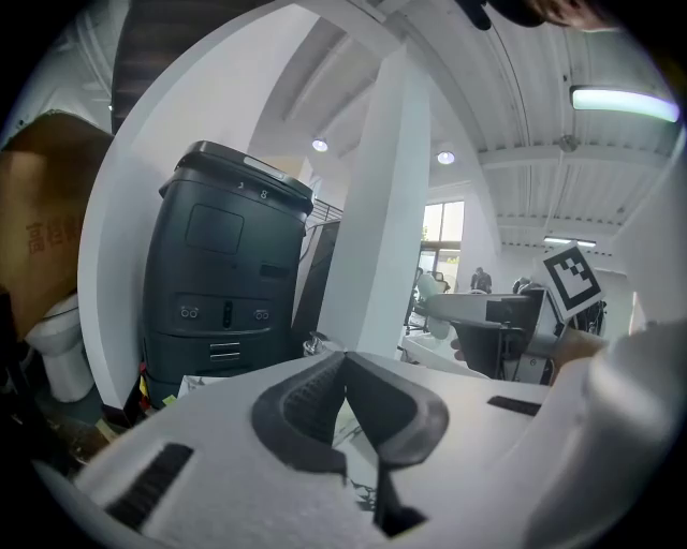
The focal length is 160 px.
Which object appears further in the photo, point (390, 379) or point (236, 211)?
point (236, 211)

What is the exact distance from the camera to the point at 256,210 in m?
0.47

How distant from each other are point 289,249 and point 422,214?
1.645ft

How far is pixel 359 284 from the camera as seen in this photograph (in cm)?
46.9

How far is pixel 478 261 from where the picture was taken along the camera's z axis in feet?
13.26

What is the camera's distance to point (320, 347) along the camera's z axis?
258 mm

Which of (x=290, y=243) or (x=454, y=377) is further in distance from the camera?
(x=290, y=243)

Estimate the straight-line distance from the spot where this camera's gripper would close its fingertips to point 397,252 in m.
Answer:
0.40

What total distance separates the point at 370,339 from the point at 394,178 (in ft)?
1.57

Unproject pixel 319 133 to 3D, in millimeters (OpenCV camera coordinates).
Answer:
(-710, -4111, 3847)

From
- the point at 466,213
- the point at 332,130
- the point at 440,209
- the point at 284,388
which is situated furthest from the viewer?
the point at 440,209

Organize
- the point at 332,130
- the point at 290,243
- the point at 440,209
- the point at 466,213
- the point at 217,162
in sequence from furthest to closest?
the point at 440,209 → the point at 466,213 → the point at 332,130 → the point at 290,243 → the point at 217,162

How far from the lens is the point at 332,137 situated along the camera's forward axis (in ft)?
12.65

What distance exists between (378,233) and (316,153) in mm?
5387

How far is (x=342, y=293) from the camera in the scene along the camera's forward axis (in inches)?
20.63

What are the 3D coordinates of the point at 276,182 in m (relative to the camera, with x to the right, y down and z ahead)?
(-0.215, -0.291, 0.458)

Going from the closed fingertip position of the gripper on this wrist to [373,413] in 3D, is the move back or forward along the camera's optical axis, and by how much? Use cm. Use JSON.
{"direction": "back", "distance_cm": 3.7}

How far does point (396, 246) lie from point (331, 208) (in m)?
5.54

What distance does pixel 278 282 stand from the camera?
1.867 feet

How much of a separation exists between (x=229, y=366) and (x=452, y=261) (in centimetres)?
613.1

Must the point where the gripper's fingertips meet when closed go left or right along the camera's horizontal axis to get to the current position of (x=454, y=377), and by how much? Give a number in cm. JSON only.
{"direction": "right", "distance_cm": 4.6}

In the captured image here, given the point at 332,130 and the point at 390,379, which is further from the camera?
the point at 332,130

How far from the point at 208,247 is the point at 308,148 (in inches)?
212.29

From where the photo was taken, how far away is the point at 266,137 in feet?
11.85

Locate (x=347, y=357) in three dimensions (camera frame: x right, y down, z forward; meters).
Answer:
(0.002, 0.054, 0.098)

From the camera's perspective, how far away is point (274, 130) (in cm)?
353.9

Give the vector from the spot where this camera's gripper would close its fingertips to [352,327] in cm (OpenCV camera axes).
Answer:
(1.8, 10.5, 34.9)
